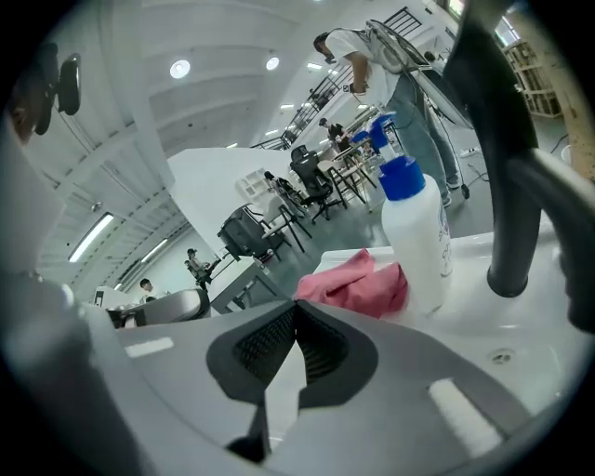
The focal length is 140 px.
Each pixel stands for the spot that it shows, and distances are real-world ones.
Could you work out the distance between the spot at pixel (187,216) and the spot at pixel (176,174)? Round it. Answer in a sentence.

distance from the spot at pixel (187,216) to the spot at pixel (176,174) is roughly 1.4 m

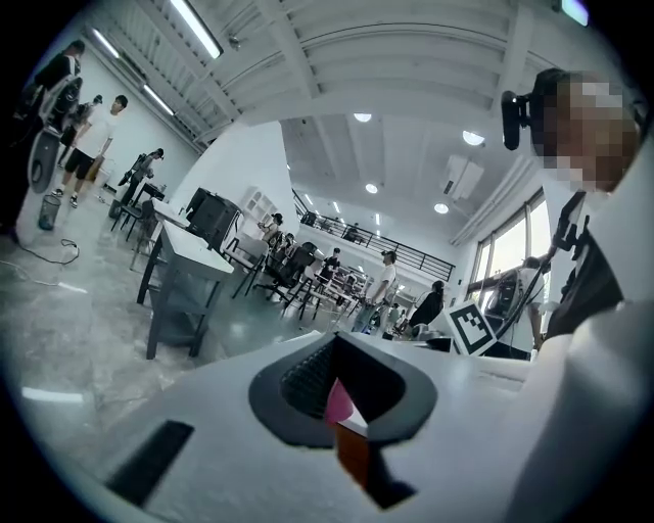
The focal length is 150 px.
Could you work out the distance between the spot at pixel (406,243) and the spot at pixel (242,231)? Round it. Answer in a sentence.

distance from the spot at pixel (406,243) to the spot at pixel (242,231) is roughly 6.1 m

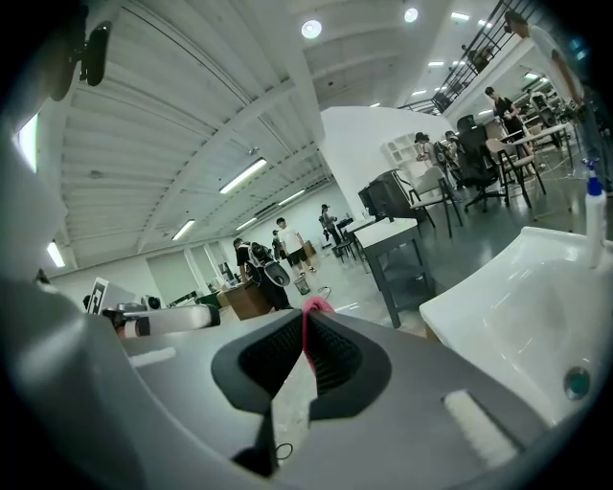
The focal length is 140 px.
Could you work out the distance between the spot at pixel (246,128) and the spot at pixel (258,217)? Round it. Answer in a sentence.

distance from the spot at pixel (246,128) to the spot at pixel (258,217) is roughly 2.9 m

